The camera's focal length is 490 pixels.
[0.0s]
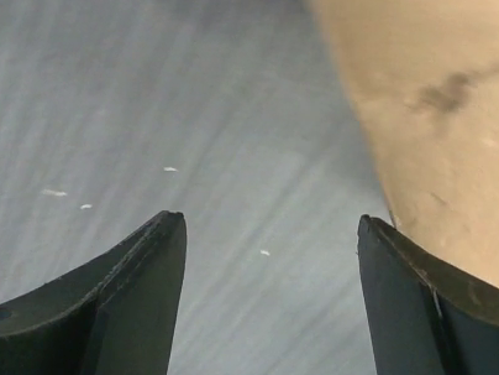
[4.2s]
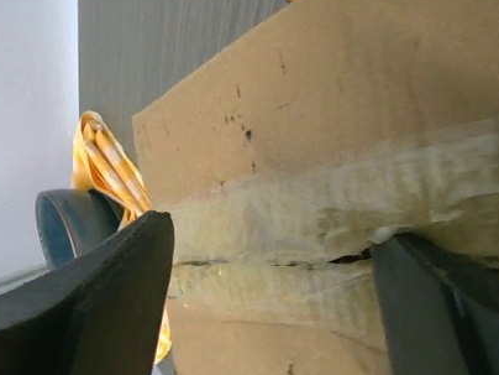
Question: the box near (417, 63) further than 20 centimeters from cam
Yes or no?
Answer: No

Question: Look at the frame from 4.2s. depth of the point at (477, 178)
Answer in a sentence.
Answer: The distance between the lens and the point at (477, 178) is 11.2 centimeters.

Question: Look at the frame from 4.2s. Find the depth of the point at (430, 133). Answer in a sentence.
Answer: The range from the camera to the point at (430, 133) is 12.0 centimeters.

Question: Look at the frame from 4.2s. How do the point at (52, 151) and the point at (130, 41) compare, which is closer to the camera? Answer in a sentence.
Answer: Between the point at (130, 41) and the point at (52, 151), the nearer to the camera turns out to be the point at (130, 41).

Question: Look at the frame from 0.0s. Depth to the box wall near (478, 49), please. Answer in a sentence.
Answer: The box wall near (478, 49) appears at a camera distance of 20.0 centimeters.

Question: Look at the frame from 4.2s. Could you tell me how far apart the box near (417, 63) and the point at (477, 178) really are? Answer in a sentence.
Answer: A string stretched from the box near (417, 63) to the point at (477, 178) would measure 3.3 centimeters.

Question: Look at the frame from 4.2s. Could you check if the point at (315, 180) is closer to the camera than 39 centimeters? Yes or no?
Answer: Yes

